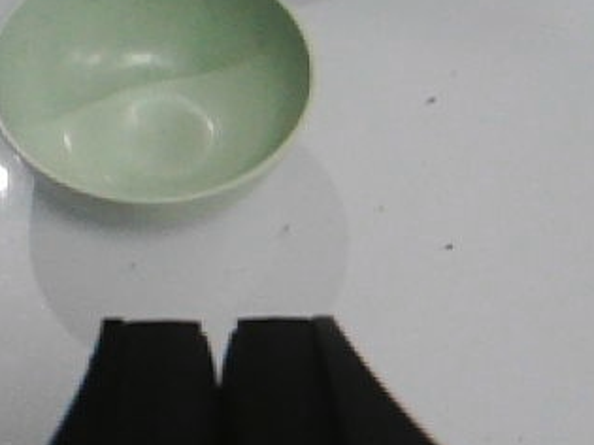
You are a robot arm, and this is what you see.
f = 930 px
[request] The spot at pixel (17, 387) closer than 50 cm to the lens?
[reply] yes
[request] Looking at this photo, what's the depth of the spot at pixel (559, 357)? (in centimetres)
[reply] 39.3 cm
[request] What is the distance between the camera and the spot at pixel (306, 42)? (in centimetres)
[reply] 38.8 cm
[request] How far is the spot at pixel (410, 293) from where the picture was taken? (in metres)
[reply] 0.399 m
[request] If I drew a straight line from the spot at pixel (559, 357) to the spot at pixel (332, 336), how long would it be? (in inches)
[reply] 11.9 in
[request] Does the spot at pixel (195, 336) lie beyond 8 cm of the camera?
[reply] yes
